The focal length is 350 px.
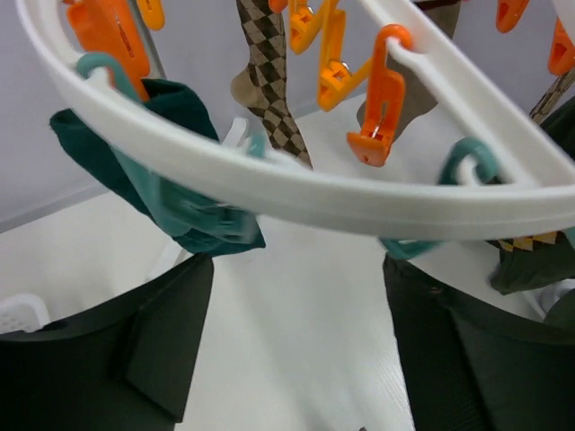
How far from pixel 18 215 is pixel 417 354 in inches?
29.83

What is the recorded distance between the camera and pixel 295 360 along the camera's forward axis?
0.515m

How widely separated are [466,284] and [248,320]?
354 millimetres

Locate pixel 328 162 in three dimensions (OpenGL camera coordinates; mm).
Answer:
(70, 103, -678)

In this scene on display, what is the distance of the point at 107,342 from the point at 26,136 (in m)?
0.599

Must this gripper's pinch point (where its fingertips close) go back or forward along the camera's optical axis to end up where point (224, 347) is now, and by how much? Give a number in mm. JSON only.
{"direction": "forward", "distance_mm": 376}

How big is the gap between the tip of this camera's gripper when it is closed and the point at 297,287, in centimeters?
42.8

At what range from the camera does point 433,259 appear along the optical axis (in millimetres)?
584

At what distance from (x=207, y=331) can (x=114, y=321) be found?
49.1 centimetres

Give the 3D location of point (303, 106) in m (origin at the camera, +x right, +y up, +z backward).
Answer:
(0.023, 0.232, -0.742)

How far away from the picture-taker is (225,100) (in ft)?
2.127

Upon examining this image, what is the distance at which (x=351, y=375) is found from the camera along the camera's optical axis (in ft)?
1.656

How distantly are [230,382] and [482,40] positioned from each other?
2.453 ft

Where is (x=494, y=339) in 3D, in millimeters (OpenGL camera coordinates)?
(37, -23, -64)

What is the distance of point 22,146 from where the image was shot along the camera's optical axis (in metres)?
0.535

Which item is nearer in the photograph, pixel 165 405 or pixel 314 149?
pixel 165 405

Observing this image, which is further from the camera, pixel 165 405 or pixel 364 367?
pixel 364 367

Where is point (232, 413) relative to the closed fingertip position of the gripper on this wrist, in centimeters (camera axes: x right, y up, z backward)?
(-8.4, -25.6, -33.5)

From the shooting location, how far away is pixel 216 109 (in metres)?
0.658

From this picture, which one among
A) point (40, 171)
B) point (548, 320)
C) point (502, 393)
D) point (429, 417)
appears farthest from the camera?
point (40, 171)

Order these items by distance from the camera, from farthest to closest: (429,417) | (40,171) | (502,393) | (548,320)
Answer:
1. (40,171)
2. (548,320)
3. (429,417)
4. (502,393)

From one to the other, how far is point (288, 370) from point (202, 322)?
41.7 centimetres

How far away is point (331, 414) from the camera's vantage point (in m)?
0.483

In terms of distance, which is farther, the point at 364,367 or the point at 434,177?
the point at 434,177

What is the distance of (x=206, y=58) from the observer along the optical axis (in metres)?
0.559

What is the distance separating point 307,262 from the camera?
1.919 feet

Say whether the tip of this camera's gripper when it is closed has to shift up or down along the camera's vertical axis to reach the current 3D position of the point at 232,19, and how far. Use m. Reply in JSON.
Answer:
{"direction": "up", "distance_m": 0.316}
